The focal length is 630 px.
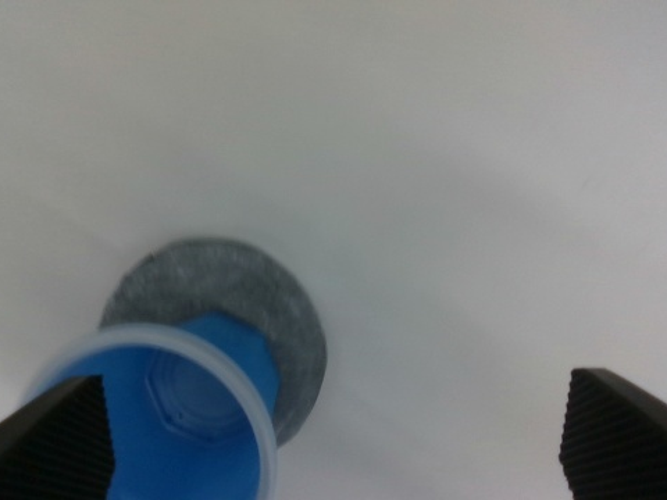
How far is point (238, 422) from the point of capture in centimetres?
23.9

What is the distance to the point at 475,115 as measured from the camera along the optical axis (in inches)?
8.95

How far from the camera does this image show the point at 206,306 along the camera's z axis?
0.237 m

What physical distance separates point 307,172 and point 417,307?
0.214ft

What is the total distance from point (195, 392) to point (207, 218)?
0.066 meters

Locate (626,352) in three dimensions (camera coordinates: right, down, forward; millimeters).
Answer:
(109, 38, 238)

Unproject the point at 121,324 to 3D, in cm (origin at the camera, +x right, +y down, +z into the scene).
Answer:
(-8.1, 2.8, 23.8)

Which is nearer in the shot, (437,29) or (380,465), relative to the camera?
(437,29)

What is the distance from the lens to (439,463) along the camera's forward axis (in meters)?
0.248

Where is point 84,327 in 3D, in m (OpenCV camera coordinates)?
(-0.099, 0.031, 0.247)

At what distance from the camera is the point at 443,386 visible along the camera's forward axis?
242 mm

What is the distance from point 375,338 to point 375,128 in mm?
79

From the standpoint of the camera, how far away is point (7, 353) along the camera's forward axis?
25.2cm

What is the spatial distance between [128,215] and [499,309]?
0.145m

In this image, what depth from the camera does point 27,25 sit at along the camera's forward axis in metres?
0.229

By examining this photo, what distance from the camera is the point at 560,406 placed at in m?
0.242

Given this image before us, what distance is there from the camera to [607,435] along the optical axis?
0.103 meters

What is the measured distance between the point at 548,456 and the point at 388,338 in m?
0.076

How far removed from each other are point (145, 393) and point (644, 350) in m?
0.186
